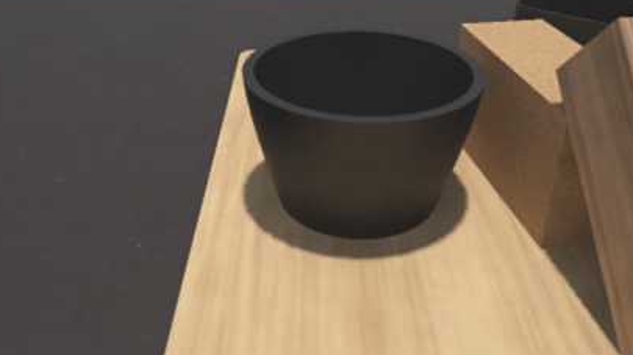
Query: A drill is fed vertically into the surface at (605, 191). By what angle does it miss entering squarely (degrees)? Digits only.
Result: 90
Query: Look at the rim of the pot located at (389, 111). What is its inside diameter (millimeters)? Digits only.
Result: 94
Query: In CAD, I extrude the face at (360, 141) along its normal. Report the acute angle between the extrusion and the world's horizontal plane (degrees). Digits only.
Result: 8
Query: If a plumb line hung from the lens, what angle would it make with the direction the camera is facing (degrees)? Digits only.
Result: 59
